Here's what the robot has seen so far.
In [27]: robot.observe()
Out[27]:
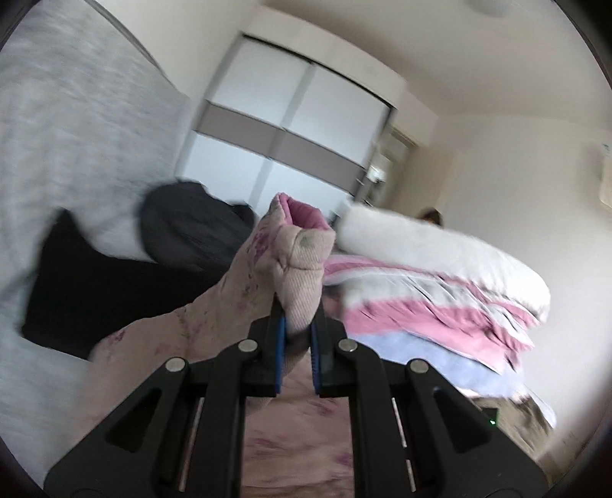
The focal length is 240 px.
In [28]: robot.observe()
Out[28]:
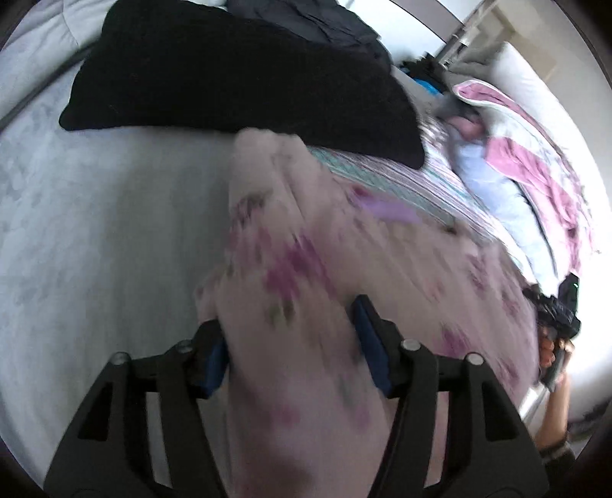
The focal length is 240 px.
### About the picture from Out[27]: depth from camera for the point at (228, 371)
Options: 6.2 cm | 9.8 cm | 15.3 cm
6.2 cm

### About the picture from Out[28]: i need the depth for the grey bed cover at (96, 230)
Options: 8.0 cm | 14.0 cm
14.0 cm

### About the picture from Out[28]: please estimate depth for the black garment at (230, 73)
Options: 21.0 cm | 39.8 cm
21.0 cm

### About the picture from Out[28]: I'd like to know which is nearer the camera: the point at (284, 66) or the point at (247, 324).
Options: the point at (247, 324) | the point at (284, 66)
the point at (247, 324)

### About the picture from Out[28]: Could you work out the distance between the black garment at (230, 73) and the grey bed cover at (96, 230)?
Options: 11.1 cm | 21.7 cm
21.7 cm

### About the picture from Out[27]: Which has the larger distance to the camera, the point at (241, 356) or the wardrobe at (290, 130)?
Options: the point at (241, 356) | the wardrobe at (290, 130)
the wardrobe at (290, 130)

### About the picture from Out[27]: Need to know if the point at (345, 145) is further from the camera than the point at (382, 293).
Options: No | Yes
Yes

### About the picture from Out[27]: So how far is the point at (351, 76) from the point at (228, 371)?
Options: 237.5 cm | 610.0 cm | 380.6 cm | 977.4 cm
237.5 cm

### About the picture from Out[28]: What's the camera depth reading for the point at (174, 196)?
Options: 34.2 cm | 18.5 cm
18.5 cm

